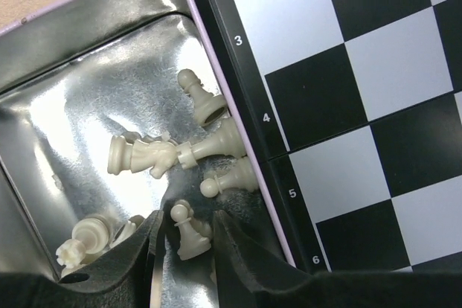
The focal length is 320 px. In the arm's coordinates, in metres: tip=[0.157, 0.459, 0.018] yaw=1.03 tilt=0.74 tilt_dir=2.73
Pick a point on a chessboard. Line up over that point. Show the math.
Chessboard: pixel (375, 74)
Going straight down, the gripper lands at: (188, 216)
Offset right in the picture ≈ 0.073 m
Offset up in the picture ≈ 0.060 m
Picture right, in the arm's axes = (cos(yaw), sin(yaw)) = (cos(1.03), sin(1.03)) = (0.515, 0.857)
Picture up, in the arm's axes = (-sin(yaw), cos(yaw)) = (-0.857, 0.515)
Move = offset right × picture right + offset up × picture up = 0.073 × (0.515, 0.857) + 0.060 × (-0.857, 0.515) = (-0.014, 0.093) m
Goal = tip + move = (0.157, 0.459) + (-0.014, 0.093) = (0.143, 0.552) m
Distance to move = √((-0.014)² + 0.093²) = 0.094 m
Lined up before the move (within 0.02 m)? 0.094 ≥ 0.02, so no
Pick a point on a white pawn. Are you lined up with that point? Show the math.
White pawn: pixel (210, 104)
Going straight down, the gripper lands at: (188, 216)
Offset right in the picture ≈ 0.011 m
Offset up in the picture ≈ 0.050 m
Picture right, in the arm's axes = (cos(yaw), sin(yaw)) = (cos(1.03), sin(1.03)) = (0.515, 0.857)
Picture up, in the arm's axes = (-sin(yaw), cos(yaw)) = (-0.857, 0.515)
Move = offset right × picture right + offset up × picture up = 0.011 × (0.515, 0.857) + 0.050 × (-0.857, 0.515) = (-0.037, 0.035) m
Goal = tip + move = (0.157, 0.459) + (-0.037, 0.035) = (0.120, 0.494) m
Distance to move = √((-0.037)² + 0.035²) = 0.051 m
Lined up (within 0.02 m)? 0.051 ≥ 0.02, so no
